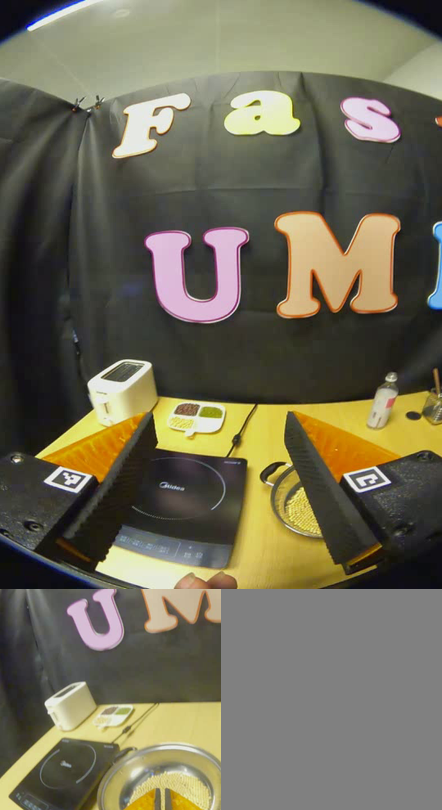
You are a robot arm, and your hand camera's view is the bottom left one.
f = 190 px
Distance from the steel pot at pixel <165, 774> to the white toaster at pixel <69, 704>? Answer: 510 mm
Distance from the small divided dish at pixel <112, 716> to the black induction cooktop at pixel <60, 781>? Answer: 397 mm
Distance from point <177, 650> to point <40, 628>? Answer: 701 mm
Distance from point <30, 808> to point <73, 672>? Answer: 697 mm
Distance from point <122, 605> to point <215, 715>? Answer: 572 mm
